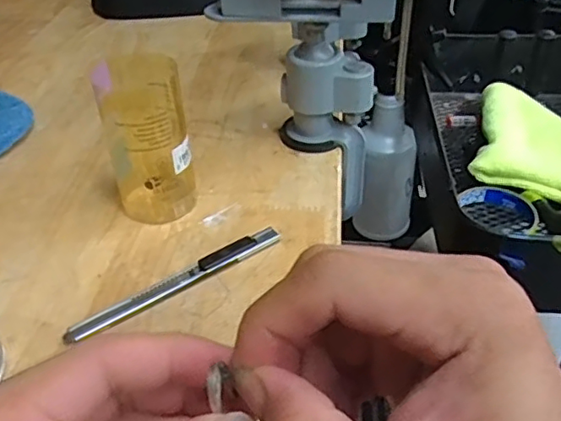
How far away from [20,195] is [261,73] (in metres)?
0.245

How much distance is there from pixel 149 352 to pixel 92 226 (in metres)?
0.222

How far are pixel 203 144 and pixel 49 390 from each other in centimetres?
31.1

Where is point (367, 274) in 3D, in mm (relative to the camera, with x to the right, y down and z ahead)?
(24, 18, 161)

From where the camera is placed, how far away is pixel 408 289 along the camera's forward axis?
0.158 meters

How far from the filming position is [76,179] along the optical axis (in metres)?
0.420

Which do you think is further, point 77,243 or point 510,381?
point 77,243

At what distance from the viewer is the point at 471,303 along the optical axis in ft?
0.506

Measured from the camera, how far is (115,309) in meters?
0.321

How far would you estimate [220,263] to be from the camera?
34.4 cm

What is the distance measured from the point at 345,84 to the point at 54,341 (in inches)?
9.87

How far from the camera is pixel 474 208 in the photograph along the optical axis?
62.6 cm

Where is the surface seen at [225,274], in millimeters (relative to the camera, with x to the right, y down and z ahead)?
(-33, 37, 342)

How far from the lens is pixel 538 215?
23.25 inches

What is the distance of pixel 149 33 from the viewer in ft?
2.024

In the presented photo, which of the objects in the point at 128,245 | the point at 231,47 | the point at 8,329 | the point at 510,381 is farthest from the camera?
the point at 231,47

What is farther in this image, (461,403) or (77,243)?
(77,243)

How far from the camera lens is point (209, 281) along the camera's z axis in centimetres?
33.8

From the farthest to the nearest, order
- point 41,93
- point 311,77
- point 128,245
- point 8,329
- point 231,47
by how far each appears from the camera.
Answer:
point 231,47 > point 41,93 > point 311,77 > point 128,245 > point 8,329

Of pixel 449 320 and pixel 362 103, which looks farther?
pixel 362 103

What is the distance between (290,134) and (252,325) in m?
0.293

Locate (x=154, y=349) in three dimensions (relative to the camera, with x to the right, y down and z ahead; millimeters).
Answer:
(-39, 43, 179)

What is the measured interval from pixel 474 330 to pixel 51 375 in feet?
0.381
